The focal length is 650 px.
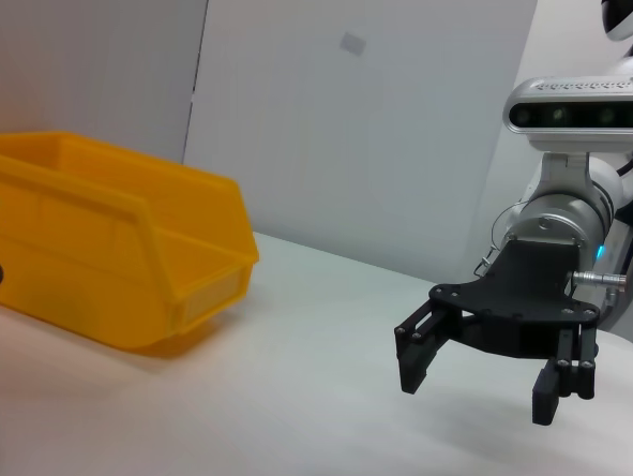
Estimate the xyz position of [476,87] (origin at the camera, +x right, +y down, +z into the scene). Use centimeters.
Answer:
(19.3, -18.2, 79.9)

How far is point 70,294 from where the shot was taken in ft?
1.565

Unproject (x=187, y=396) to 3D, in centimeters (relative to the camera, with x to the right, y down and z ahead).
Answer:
(-8.7, 10.7, 44.0)

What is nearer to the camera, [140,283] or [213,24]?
[140,283]

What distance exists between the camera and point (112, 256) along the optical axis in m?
0.454

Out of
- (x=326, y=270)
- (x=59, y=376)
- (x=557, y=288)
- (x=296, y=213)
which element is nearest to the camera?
(x=557, y=288)

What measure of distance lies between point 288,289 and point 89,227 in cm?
27.0

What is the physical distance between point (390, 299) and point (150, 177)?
11.70 inches

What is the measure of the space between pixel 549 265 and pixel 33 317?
0.373m

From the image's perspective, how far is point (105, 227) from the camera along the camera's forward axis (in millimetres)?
450

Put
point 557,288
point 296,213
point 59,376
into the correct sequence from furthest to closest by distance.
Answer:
point 296,213
point 59,376
point 557,288

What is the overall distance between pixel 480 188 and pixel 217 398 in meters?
0.498

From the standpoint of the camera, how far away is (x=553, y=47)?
2.327 m

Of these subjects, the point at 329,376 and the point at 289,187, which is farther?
the point at 289,187

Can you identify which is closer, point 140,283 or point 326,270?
point 140,283

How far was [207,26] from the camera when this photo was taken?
2.774 feet

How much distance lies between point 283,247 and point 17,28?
407mm

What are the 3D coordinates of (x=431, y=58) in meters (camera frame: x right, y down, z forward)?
(0.139, -0.218, 0.802)

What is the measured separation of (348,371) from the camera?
0.529 m

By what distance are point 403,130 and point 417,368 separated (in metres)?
0.532

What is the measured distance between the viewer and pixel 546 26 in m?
2.316

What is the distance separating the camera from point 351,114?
2.742 feet

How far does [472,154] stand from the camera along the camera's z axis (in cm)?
81.7
